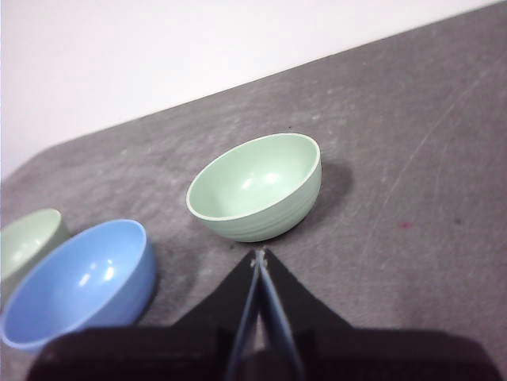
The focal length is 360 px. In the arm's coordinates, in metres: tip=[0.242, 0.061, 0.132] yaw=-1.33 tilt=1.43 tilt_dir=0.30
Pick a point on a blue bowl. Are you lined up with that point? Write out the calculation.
Blue bowl: pixel (81, 281)
Going straight down, the gripper lands: below the picture
Error right in the picture ≈ -0.229 m
Error up in the picture ≈ 0.167 m
Picture right, in the arm's axes = (cos(yaw), sin(yaw)) = (cos(-1.33), sin(-1.33)) = (0.238, -0.971)
Picture up, in the arm's axes = (-sin(yaw), cos(yaw)) = (0.971, 0.238)
Move = error right * picture right + error up * picture up = -0.229 * (0.238, -0.971) + 0.167 * (0.971, 0.238) = (0.108, 0.262) m
Goal = tip + move = (0.242, 0.061) + (0.108, 0.262) = (0.350, 0.323) m
Distance to move = sqrt(0.108^2 + 0.262^2) = 0.283 m
Lined up (within 0.02 m)? 0.283 >= 0.02, so no
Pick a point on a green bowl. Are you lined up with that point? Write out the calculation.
Green bowl: pixel (258, 186)
Going straight down, the gripper lands: below the picture
Error right in the picture ≈ -0.037 m
Error up in the picture ≈ 0.246 m
Picture right, in the arm's axes = (cos(yaw), sin(yaw)) = (cos(-1.33), sin(-1.33)) = (0.238, -0.971)
Picture up, in the arm's axes = (-sin(yaw), cos(yaw)) = (0.971, 0.238)
Move = error right * picture right + error up * picture up = -0.037 * (0.238, -0.971) + 0.246 * (0.971, 0.238) = (0.230, 0.094) m
Goal = tip + move = (0.242, 0.061) + (0.230, 0.094) = (0.472, 0.155) m
Distance to move = sqrt(0.230^2 + 0.094^2) = 0.248 m
Lined up (within 0.02 m)? 0.248 >= 0.02, so no
